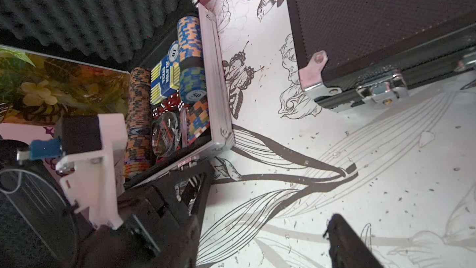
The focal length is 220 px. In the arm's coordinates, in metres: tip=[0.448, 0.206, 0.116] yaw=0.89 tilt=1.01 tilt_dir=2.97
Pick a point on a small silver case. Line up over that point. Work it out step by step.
Small silver case: at (215, 78)
Spot straight below the gripper: (347, 214)
Gap right in the picture ≈ -0.138 m
Gap up in the picture ≈ 0.139 m
Picture right, in the arm's axes = (cos(yaw), sin(yaw)) = (cos(0.89), sin(0.89)) = (0.629, 0.777)
Picture up, in the arm's axes = (-sin(yaw), cos(yaw)) = (-0.777, 0.629)
Move = gap right × picture right + gap up × picture up = -0.138 × (0.629, 0.777) + 0.139 × (-0.777, 0.629) = (-0.195, -0.020) m
Goal = tip + move = (0.448, 0.206) + (-0.195, -0.020) = (0.253, 0.186) m
Length of the move = √((-0.195)² + (-0.020)²) = 0.196 m
Lined up before moving (within 0.02 m)? 0.196 ≥ 0.02, so no
